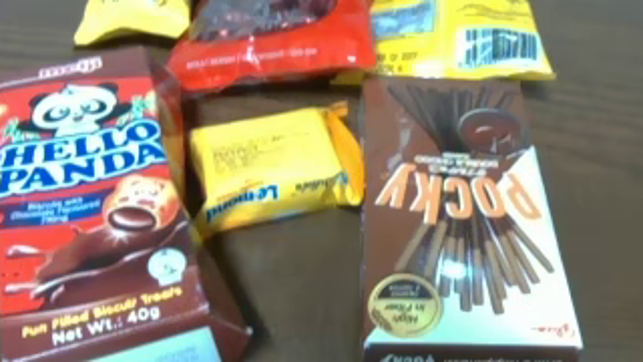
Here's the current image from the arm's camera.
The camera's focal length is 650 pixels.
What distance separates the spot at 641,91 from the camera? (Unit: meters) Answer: 0.35 meters.
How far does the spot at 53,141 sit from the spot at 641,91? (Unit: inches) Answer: 11 inches.
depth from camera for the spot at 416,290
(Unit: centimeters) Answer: 22 centimeters.
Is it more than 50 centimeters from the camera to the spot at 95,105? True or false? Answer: False.
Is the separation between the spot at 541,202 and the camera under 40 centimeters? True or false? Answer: True.
